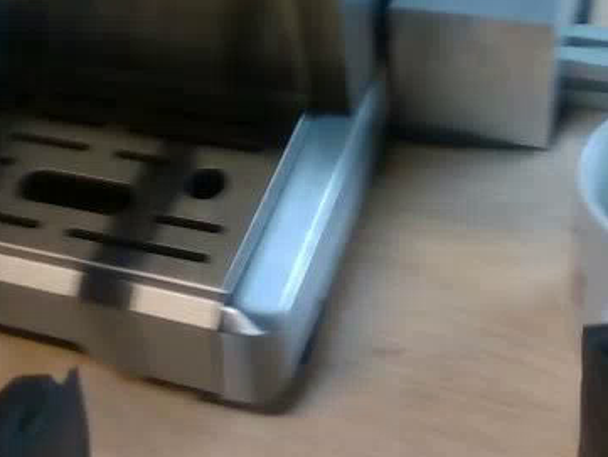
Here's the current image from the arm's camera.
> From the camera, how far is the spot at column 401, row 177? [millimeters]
512 mm
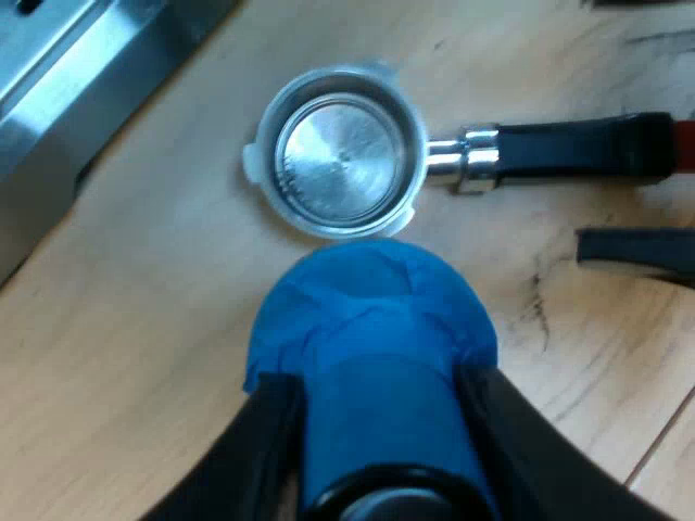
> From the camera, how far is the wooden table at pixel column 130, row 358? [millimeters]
257 mm
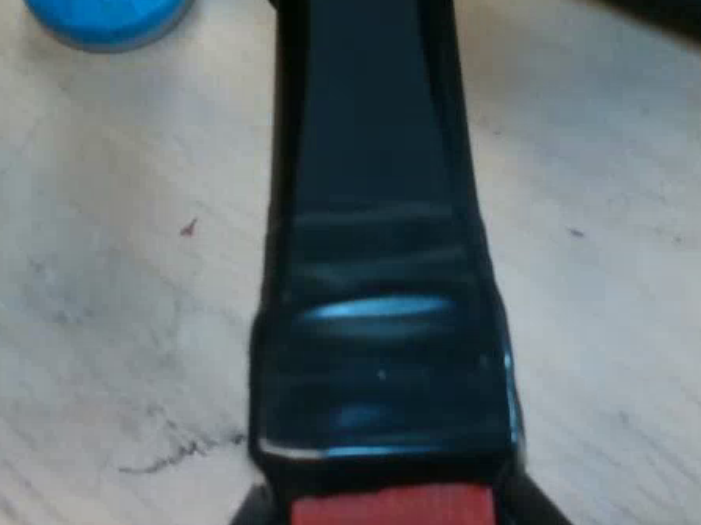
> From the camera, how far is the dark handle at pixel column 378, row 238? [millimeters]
96 mm
